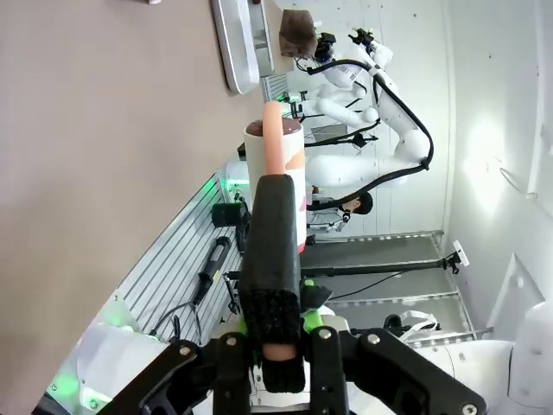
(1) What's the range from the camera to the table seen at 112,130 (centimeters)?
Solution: about 34.0 centimeters
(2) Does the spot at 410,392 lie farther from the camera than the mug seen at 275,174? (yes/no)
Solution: no
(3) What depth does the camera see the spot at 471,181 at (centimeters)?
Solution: about 324.0 centimeters
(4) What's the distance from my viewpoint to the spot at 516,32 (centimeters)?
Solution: about 171.0 centimeters
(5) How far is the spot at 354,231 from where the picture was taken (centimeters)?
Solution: about 473.5 centimeters
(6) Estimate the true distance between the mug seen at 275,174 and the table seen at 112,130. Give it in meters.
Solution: about 0.287 meters
